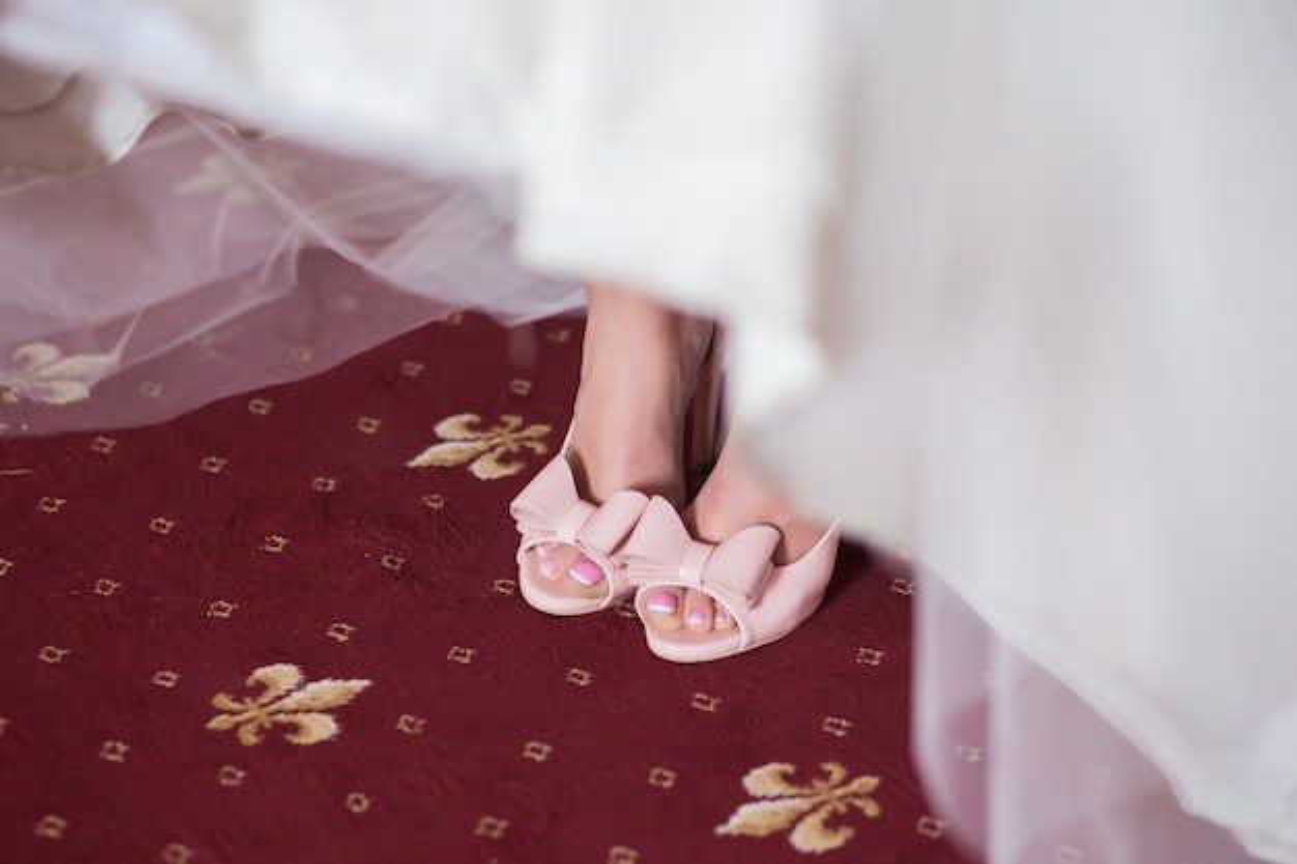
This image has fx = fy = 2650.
Question: What is the distance between the camera and the bow on shoe at <699, 558>? Give it in meters. No need to be exact. Return JSON.
Answer: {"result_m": 1.6}

Question: Estimate the true distance between the spot at pixel <1271, 9> and the bow on shoe at <699, 558>. Give it in meters. No need to be exact. Return JSON.
Answer: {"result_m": 0.5}

Question: Along the viewing direction, how far away is the spot at pixel <1173, 104>? Give it in meters. No need to be exact. Return JSON.
Answer: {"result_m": 1.3}

